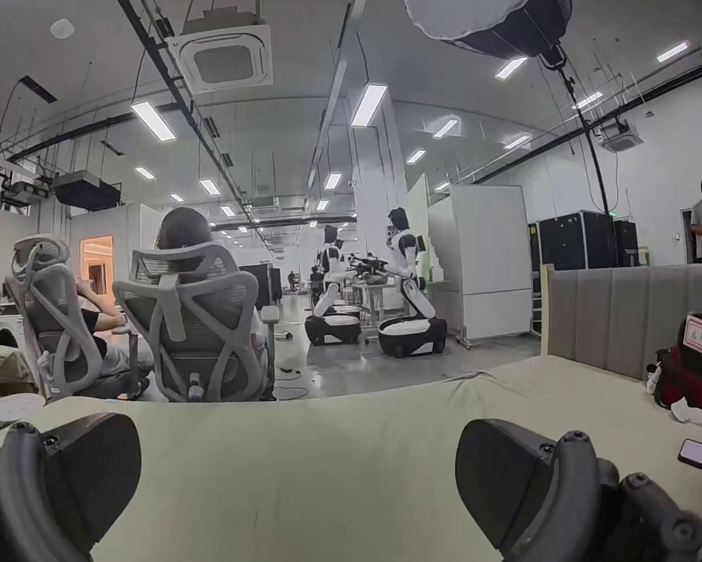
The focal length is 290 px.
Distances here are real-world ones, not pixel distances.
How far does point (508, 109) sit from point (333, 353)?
778.1 centimetres

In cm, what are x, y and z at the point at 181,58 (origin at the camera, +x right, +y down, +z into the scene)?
(-159.8, -230.4, 199.0)

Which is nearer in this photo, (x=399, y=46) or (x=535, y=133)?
(x=399, y=46)

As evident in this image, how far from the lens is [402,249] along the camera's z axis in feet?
9.491

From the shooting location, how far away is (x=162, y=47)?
1930 millimetres

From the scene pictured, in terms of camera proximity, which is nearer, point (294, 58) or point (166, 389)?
point (166, 389)

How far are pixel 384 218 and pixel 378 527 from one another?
5.894 meters

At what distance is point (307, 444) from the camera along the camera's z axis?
0.594 meters

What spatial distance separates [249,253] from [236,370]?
698.7 cm

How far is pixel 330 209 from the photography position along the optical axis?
27.027 feet

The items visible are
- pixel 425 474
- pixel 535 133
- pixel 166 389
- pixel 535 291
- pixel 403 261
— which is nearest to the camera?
pixel 425 474

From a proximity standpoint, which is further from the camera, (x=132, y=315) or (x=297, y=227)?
(x=297, y=227)

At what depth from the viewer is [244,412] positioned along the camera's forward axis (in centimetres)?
75.7

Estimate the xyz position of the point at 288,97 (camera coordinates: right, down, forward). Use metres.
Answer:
(-1.238, -4.102, 5.466)

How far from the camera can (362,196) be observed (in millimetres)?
5971

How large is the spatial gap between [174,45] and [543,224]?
5.216 meters

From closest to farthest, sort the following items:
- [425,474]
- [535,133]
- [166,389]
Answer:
[425,474], [166,389], [535,133]

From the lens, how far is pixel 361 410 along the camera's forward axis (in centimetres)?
77.8

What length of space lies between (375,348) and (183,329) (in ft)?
9.017

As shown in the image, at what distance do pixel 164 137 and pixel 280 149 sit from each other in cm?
408.5

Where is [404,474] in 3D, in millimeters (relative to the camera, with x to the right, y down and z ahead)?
(118, 369, 474)

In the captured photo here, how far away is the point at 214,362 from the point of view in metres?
0.936

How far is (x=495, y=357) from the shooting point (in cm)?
249.5
